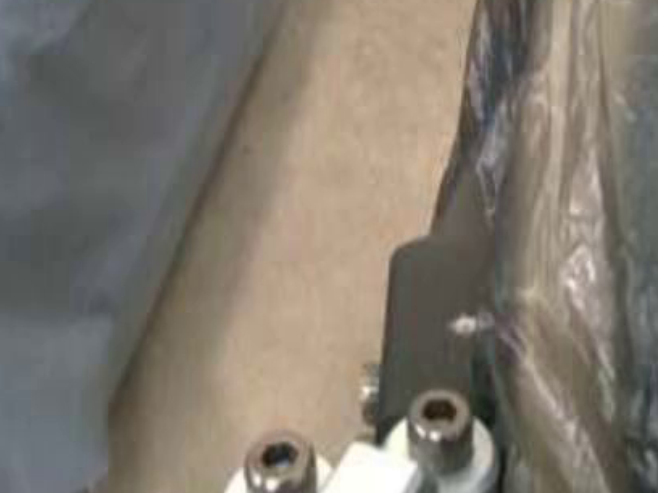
Q1. What depth would a depth sensor at the camera report for the spot at 276,99? Report lengths in m. Tell me briefly.
A1. The depth is 0.817m.

Q2. Where along the depth axis is the spot at 331,313, counting from the camera? Report lengths in m. Tell me briefly.
A2. I'd say 0.656m.

Q3. Hey, which is nearer the camera, the spot at 313,215 or the spot at 134,31? Tell me briefly.
A3. That's the spot at 134,31.

Q4. Measure the spot at 276,99 to the spot at 278,16, straight line. Report lengths in m. Tell me briefly.
A4. 0.104m

Q5. Please tell me the depth of the spot at 168,411 as seen from the camera. Report lengths in m. Tell me briefly.
A5. Around 0.642m.

Q6. Please report the distance between the lens and the spot at 278,16. Report lengths in m. Tell me briefly.
A6. 0.886m, roughly.

Q7. Determine the distance from the spot at 128,181 to the spot at 168,411. Report lengths in m. Tell me briefly.
A7. approx 0.156m

